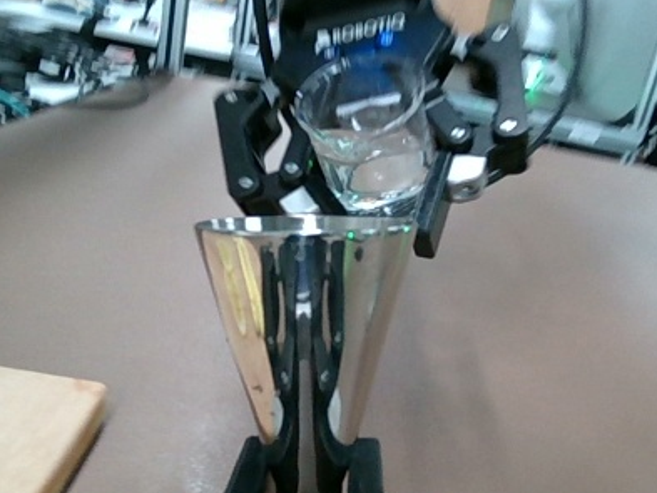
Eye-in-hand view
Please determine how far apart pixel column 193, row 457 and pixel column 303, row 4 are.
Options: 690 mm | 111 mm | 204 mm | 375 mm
204 mm
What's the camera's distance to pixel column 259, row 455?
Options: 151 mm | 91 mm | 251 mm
151 mm
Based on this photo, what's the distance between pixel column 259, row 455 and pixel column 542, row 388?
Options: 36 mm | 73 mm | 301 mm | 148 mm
301 mm
